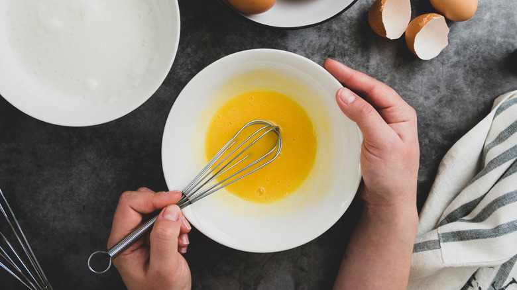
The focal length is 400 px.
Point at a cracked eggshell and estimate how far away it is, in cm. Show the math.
Location: (427, 36)
Edge pixels: (417, 55), (438, 14)
Size in pixels = √((438 - 417)² + (55 - 14)²) = 46 px
Actual size ≈ 4.5 cm
Distance from the camera = focal length × actual size / size in pixels = 400 × 4.5 / 46 = 39.1 cm
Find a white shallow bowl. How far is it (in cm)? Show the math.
Location: (301, 202)
Edge pixels: (225, 57), (303, 243)
Size in pixels = √((303 - 225)² + (243 - 57)²) = 202 px
Actual size ≈ 17.8 cm
Distance from the camera = focal length × actual size / size in pixels = 400 × 17.8 / 202 = 35.2 cm
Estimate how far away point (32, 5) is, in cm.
31.5
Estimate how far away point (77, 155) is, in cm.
39.3
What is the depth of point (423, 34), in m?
0.383
